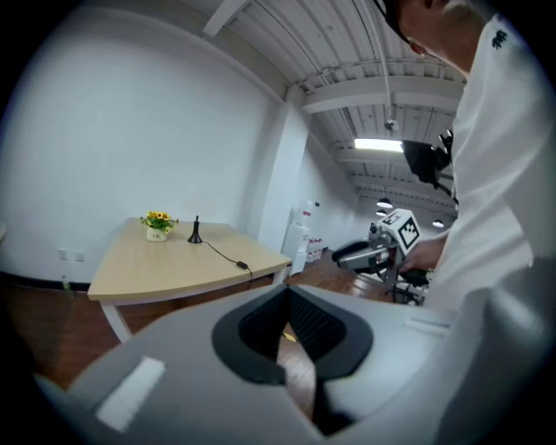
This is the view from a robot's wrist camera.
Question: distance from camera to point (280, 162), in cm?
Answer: The camera is 155.6 cm from point (280, 162).

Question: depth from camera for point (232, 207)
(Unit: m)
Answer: 1.449 m from the camera.

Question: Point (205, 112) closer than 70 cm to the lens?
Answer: no

